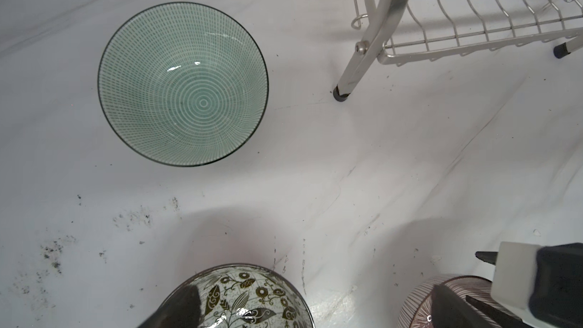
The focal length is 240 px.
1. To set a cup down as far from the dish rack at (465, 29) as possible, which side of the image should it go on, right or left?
Left.
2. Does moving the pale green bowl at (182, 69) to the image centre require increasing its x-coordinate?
Yes.
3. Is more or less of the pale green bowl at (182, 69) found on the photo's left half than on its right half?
More.
